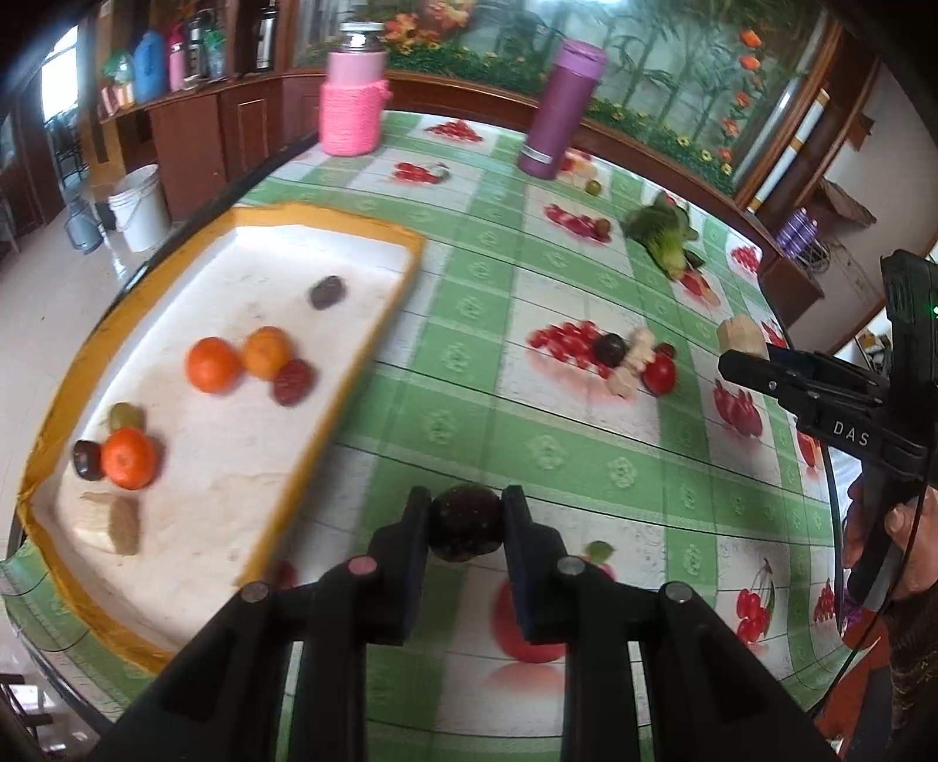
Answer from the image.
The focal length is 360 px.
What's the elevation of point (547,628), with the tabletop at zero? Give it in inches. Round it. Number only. 5
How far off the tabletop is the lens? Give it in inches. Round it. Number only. 7
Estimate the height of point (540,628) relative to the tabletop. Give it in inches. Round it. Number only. 5
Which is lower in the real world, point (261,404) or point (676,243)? point (261,404)
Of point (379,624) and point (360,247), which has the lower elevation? point (360,247)
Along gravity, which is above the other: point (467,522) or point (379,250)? point (467,522)
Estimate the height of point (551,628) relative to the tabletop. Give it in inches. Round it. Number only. 5
